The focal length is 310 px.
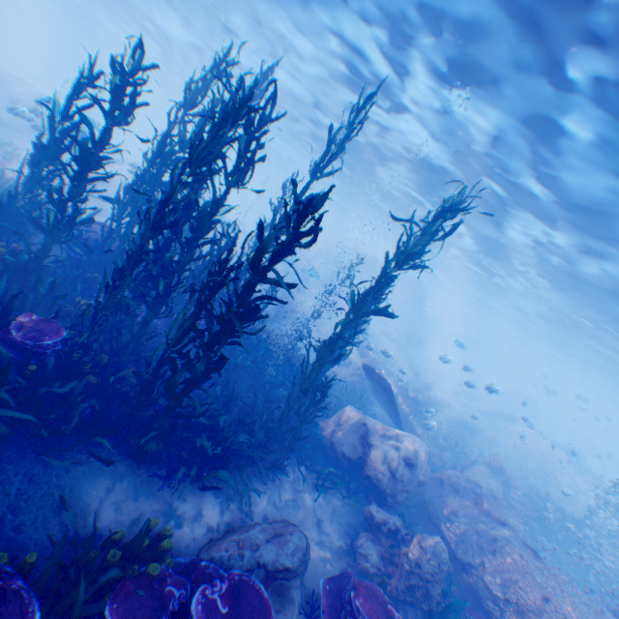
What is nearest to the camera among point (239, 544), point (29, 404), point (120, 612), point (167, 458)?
point (120, 612)

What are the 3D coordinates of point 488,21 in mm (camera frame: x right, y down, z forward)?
(4914, -7881, 8477)

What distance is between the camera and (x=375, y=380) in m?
12.1

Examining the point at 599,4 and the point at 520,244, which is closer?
the point at 599,4

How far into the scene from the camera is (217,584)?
420cm

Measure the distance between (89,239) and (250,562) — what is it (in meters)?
9.01

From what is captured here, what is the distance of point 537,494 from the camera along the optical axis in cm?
1684

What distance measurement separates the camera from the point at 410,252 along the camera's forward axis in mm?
6762

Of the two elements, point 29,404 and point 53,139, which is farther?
point 53,139

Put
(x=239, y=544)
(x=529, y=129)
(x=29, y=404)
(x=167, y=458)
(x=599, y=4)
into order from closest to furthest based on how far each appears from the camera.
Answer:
(x=29, y=404)
(x=239, y=544)
(x=167, y=458)
(x=599, y=4)
(x=529, y=129)

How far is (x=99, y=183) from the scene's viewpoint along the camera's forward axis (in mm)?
19344

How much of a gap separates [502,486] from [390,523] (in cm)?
1079

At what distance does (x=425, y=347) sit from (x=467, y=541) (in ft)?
126

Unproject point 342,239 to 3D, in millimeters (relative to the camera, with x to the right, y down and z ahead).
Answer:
(4339, -9119, 40250)

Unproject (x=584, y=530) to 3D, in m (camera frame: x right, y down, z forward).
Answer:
(13.50, 10.84, 15.19)

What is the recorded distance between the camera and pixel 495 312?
4338 cm

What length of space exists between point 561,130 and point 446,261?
26005 mm

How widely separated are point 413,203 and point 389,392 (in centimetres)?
1858

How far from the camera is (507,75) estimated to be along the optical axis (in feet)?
31.4

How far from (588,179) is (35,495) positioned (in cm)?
1724

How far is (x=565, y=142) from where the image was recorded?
10445 mm

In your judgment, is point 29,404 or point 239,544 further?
point 239,544

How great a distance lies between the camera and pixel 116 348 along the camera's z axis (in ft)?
20.8
